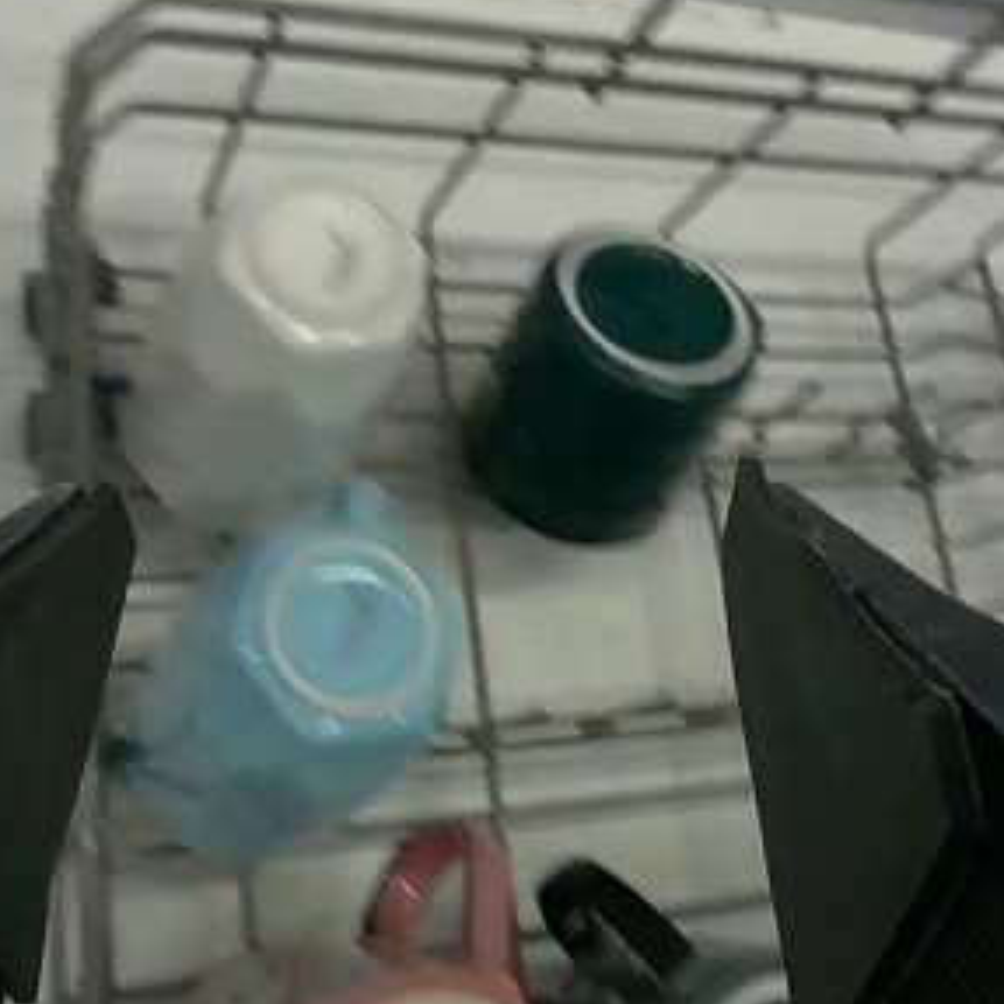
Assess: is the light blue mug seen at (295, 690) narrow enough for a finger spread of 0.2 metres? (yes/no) Yes.
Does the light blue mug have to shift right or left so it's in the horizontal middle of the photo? Right.
